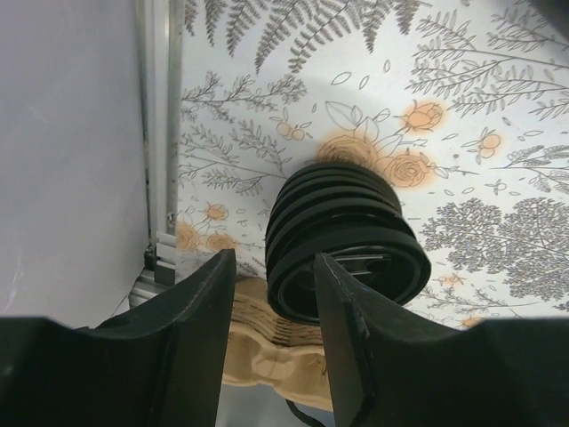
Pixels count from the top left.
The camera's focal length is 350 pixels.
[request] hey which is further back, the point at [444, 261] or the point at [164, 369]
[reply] the point at [444, 261]
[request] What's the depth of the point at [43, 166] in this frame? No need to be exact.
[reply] approx. 0.20 meters
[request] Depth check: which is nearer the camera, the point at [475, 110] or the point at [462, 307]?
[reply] the point at [475, 110]
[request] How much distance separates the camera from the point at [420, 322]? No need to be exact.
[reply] approx. 0.08 meters
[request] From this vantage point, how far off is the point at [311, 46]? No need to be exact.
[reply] approx. 0.20 meters
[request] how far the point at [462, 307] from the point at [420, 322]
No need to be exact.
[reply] approx. 0.28 meters
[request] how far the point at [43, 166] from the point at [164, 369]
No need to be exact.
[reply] approx. 0.19 meters
